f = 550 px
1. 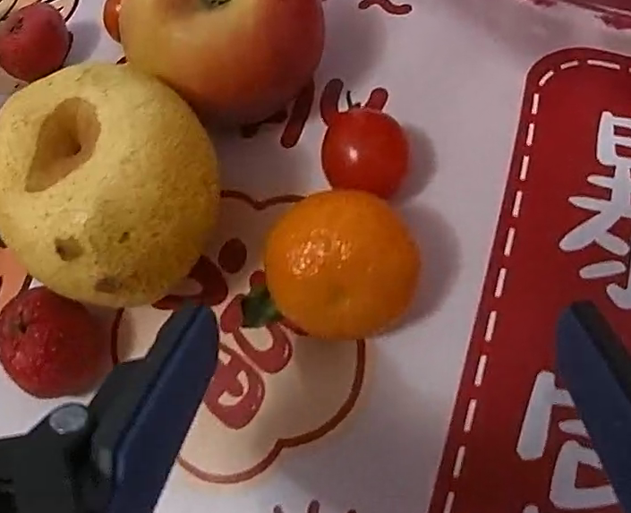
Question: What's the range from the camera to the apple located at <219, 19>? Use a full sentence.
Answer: The z-distance from the camera to the apple located at <219, 19> is 14.7cm.

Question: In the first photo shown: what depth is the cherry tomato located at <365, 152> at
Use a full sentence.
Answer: From the lens, the cherry tomato located at <365, 152> is about 15.3cm away.

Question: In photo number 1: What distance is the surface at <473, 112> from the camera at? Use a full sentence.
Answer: The surface at <473, 112> has a depth from the camera of 17.6cm.

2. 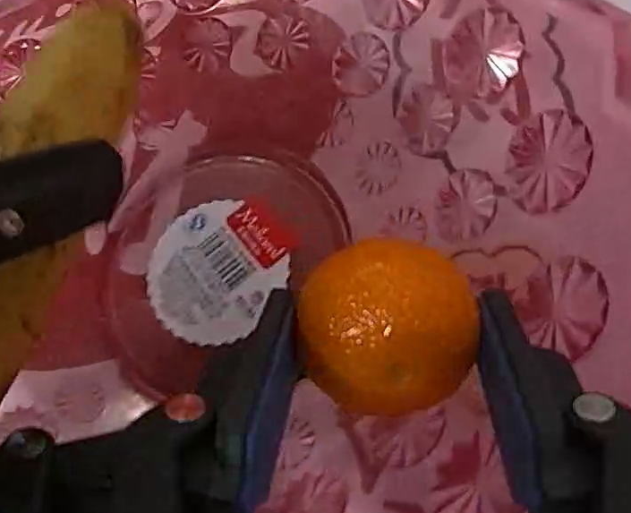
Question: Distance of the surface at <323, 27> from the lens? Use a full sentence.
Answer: The distance between the lens and the surface at <323, 27> is 19.4cm.

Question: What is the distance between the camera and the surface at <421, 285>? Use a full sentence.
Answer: The camera sees the surface at <421, 285> at a depth of 10.7cm.

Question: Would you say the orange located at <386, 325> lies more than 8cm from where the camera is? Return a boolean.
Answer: true

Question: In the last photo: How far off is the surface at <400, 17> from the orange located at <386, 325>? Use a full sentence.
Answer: Taking depth into account, the orange located at <386, 325> and the surface at <400, 17> are 12.1cm apart.

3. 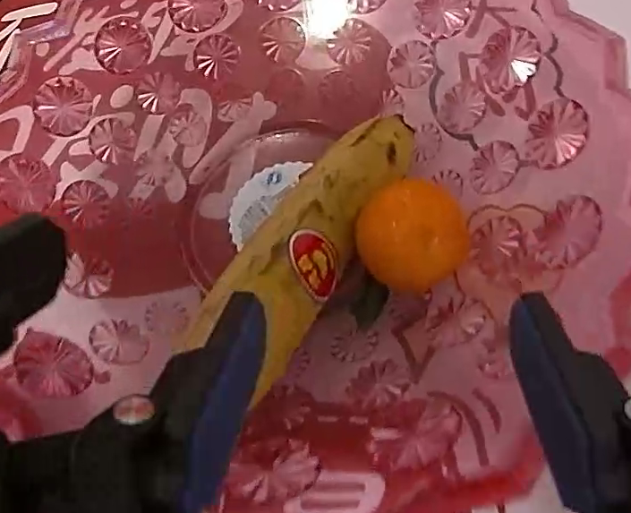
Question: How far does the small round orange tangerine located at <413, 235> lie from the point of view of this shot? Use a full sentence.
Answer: Relative to the camera, the small round orange tangerine located at <413, 235> sits at a depth of 18.2cm.

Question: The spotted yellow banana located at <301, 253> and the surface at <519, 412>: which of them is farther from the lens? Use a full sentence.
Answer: For the spotted yellow banana located at <301, 253> versus the surface at <519, 412>, the deeper object is the spotted yellow banana located at <301, 253>.

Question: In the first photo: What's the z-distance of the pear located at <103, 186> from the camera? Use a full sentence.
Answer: The camera is separated from the pear located at <103, 186> by 12.3cm.

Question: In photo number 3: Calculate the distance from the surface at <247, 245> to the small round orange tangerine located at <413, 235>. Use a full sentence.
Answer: A straight line from the surface at <247, 245> to the small round orange tangerine located at <413, 235> would be 5.9cm long.

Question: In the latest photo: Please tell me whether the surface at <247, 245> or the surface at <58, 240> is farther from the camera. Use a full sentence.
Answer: Between the surface at <247, 245> and the surface at <58, 240>, the object deeper in the scene is the surface at <247, 245>.

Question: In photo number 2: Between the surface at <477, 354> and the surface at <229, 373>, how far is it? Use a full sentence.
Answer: The distance separating the surface at <229, 373> and the surface at <477, 354> is roughly 5.0cm.

